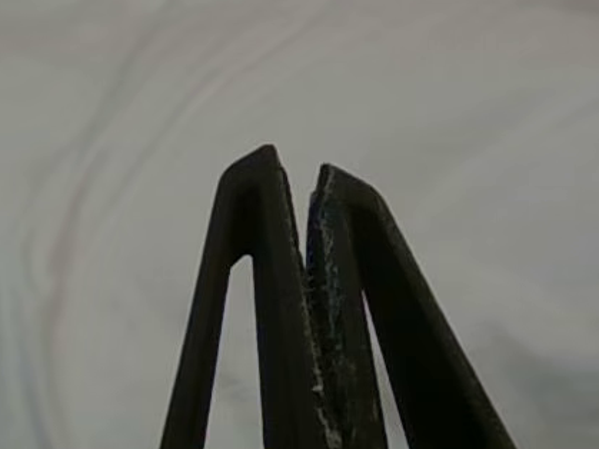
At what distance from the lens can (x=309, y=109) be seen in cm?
46.9

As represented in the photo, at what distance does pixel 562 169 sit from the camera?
16.74 inches

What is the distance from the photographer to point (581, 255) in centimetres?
39.5

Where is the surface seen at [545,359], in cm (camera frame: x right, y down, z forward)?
(9.7, 5.4, 37.6)

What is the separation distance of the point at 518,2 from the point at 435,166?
17.6cm

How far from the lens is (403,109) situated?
46.3 centimetres

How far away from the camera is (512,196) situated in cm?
42.0

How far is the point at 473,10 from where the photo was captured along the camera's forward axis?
54.2cm

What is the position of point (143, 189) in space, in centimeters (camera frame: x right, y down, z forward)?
(-7.5, -1.7, 44.0)

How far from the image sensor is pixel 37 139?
20.44 inches

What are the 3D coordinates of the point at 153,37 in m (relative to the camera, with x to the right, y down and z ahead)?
(-0.091, -0.114, 0.568)

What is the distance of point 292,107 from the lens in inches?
18.51

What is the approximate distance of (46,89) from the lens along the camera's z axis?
57.3 cm
